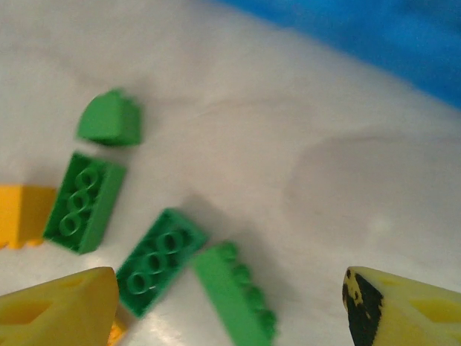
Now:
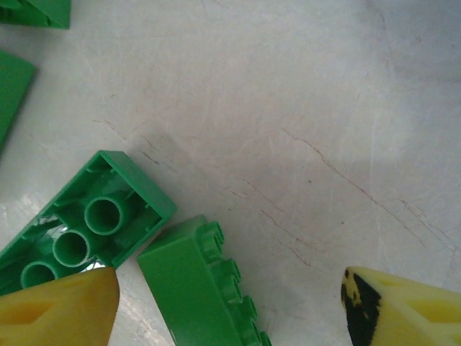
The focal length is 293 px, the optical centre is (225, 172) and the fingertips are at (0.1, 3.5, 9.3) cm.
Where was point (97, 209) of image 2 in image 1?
[165, 240]
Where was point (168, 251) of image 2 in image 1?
[206, 259]
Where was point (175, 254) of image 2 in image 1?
[209, 258]
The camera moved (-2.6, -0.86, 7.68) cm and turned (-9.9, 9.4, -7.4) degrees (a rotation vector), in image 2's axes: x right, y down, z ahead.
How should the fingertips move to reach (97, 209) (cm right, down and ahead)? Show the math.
Same point in image 1: (165, 240)
Lens distortion: small
With the camera's turn undone = (165, 240) rotated by (9.9, -9.4, 7.4) degrees = (109, 179)
Disparity in y = 179 - 209 = -30 px
Pixels from centre = 179 - 172 = 7 px
Depth = (focal length · move down - pixels from centre · move ahead) / disparity = (293 · (-0.86) - 7 · 7.68) / (-30) = (-251.98 - 53.76) / (-30) = -305.74 / (-30) = 10.2 cm
Right of the camera = (x - centre x) · depth / focal length = (97 - 225) · 10.2 / 293 = -4.5 cm
Down from the camera = (y - centre y) · depth / focal length = (209 - 172) · 10.2 / 293 = 1.3 cm
From the fingertips = (right, down, depth) - fingertips = (-4.5, 1.3, 10.2) - (0.1, 3.5, 9.3) = (-4.6, -2.2, 0.9) cm
Is that point where the fingertips would close? no
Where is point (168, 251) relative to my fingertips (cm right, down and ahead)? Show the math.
Same point in image 1: (206, 259)
Lens distortion: small
With the camera's turn undone = (206, 259) rotated by (9.9, -9.4, 7.4) degrees = (150, 201)
Disparity in y = 201 - 251 = -50 px
Pixels from centre = 201 - 172 = 29 px
Depth = (focal length · move down - pixels from centre · move ahead) / disparity = (293 · (-0.86) - 29 · 7.68) / (-50) = (-251.98 - 222.72) / (-50) = -474.7 / (-50) = 9.5 cm
Right of the camera = (x - centre x) · depth / focal length = (168 - 225) · 9.5 / 293 = -1.8 cm
Down from the camera = (y - centre y) · depth / focal length = (251 - 172) · 9.5 / 293 = 2.6 cm
From the fingertips = (right, down, depth) - fingertips = (-1.8, 2.6, 9.5) - (0.1, 3.5, 9.3) = (-1.9, -0.9, 0.2) cm
Is that point where the fingertips would close? maybe
